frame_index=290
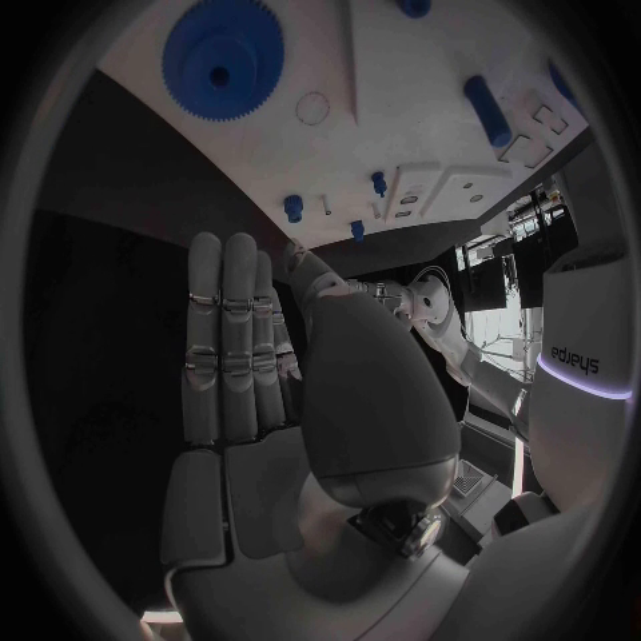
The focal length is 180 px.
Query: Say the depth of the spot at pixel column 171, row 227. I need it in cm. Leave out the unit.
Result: 16.6
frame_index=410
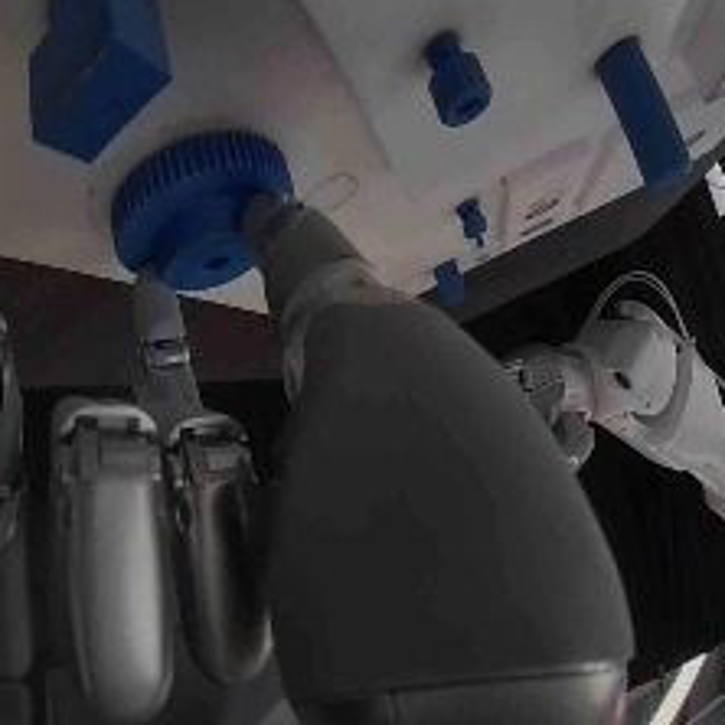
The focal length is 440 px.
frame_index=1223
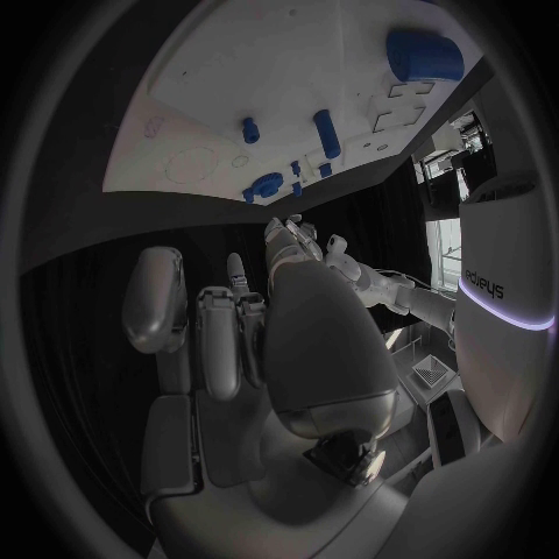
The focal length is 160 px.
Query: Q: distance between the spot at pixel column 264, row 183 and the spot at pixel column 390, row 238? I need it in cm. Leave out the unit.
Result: 142.8
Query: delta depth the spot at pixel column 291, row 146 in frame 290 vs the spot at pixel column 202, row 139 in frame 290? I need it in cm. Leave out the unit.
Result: 3.0
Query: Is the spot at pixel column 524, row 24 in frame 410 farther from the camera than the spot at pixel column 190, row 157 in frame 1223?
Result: no
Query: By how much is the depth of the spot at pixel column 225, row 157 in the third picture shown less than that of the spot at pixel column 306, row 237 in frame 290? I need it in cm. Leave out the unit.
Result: 12.9
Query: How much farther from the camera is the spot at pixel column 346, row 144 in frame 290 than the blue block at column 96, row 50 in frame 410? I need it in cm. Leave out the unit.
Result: 7.8
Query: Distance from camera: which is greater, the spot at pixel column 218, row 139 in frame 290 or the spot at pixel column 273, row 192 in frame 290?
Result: spot at pixel column 273, row 192 in frame 290
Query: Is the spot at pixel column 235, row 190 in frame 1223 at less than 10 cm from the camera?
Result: no
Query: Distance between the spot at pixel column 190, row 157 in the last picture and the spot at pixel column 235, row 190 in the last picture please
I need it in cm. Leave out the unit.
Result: 13.3
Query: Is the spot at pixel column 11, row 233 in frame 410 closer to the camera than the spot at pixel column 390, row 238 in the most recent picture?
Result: yes
